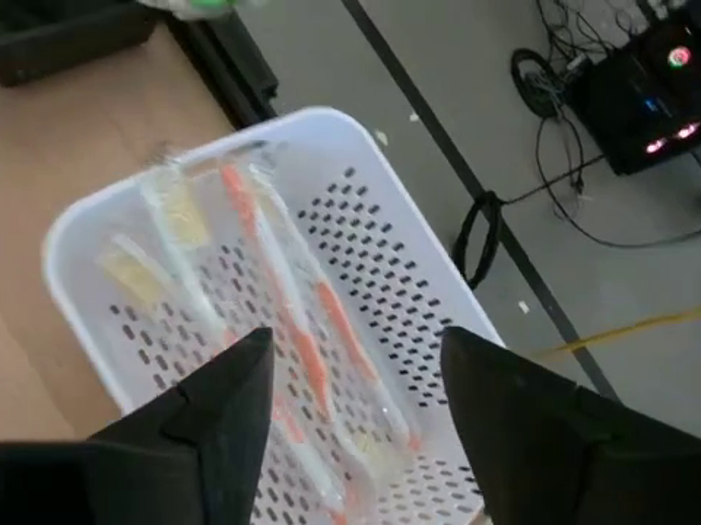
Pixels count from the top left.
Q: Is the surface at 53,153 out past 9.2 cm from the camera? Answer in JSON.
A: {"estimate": true}
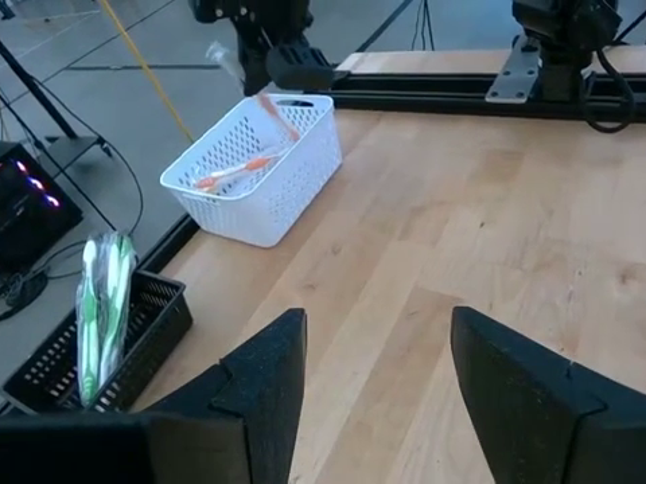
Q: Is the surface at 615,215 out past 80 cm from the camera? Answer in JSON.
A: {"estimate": false}
